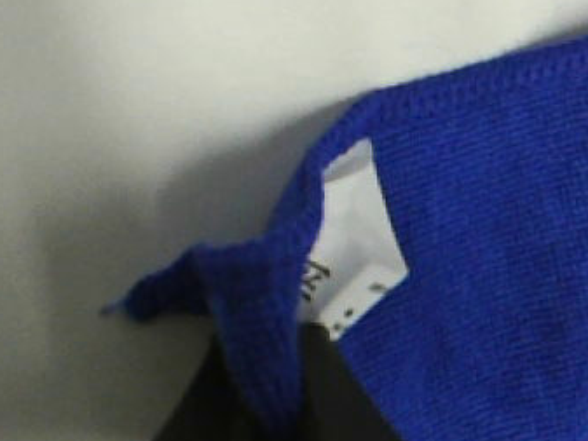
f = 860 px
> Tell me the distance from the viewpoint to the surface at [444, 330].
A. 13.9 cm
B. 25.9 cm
A
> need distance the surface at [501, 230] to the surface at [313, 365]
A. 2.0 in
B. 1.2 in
A
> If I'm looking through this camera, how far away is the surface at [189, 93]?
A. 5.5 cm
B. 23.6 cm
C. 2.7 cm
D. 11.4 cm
D
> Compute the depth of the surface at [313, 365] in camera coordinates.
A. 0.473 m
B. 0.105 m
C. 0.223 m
B
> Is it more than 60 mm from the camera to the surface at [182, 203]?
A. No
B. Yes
B
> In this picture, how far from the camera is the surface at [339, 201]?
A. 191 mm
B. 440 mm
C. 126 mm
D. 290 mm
C
